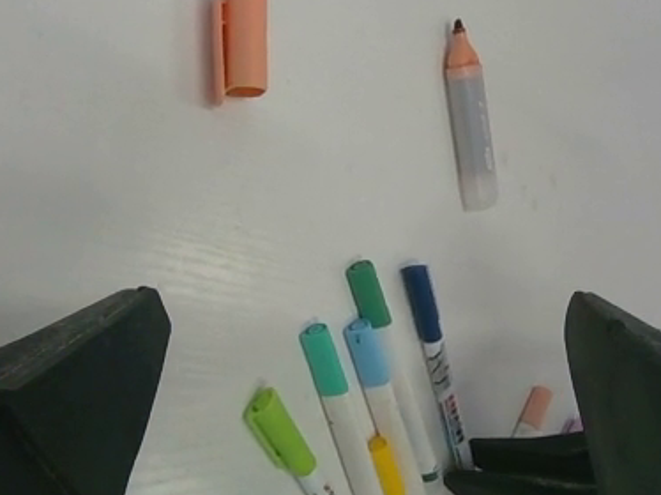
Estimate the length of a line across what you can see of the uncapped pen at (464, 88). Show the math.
Physical size ≈ 10.2 cm
Edges: (455, 22), (482, 209)
Size in pixels = √((482 - 455)² + (209 - 22)²) = 189 px
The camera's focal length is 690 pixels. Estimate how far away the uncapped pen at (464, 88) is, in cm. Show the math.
Depth = focal length · physical size / size in pixels = 690 · 10.2 / 189 = 37.2 cm
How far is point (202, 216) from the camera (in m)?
0.252
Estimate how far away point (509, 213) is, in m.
0.426
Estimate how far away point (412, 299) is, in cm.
34.6
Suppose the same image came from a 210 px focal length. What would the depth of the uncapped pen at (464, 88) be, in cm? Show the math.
Depth = focal length · physical size / size in pixels = 210 · 10.2 / 189 = 11.3 cm
